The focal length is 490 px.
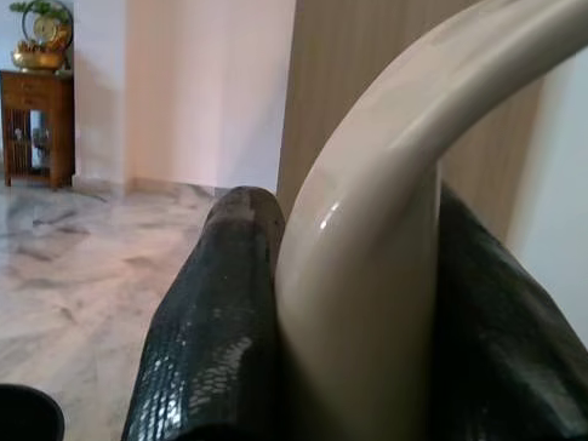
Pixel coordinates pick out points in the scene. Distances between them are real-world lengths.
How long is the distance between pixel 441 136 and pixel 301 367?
2.12 inches

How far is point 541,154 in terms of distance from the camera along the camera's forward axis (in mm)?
843

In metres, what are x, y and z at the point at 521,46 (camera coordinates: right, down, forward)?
(0.042, -0.032, 0.091)

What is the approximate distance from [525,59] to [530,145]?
0.844 meters

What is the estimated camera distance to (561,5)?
3.32 inches

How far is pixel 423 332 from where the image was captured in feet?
0.226

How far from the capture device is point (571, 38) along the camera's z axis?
3.54 inches

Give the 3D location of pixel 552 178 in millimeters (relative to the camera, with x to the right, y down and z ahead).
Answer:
(418, -69, 818)

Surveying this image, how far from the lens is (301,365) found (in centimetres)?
6.4

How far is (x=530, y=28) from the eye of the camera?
89 mm

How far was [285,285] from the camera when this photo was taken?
0.066 m

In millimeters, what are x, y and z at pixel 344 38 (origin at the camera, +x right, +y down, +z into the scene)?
(88, -316, 839)

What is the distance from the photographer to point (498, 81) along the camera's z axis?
0.310 ft

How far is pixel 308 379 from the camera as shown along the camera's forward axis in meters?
0.064
